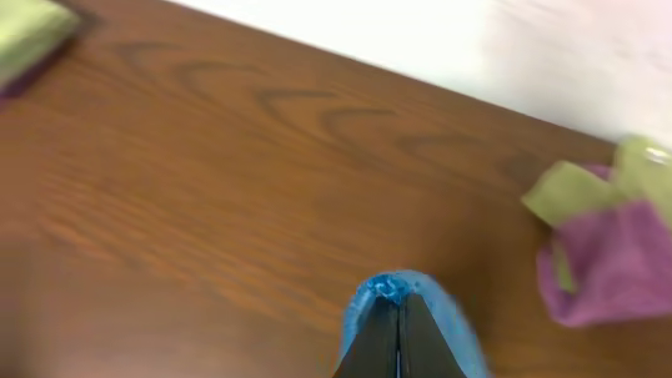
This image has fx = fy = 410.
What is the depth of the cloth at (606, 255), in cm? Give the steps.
Physical size ≈ 12.1 cm
Endpoints: (596, 211), (622, 319)
Size in pixels = sqrt((622 - 596)^2 + (319 - 211)^2) = 111 px
Distance from the camera = focal length * physical size / size in pixels = 410 * 12.1 / 111 = 44.7 cm
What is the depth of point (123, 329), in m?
0.40
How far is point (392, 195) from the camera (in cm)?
49.0
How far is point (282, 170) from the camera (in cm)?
48.8
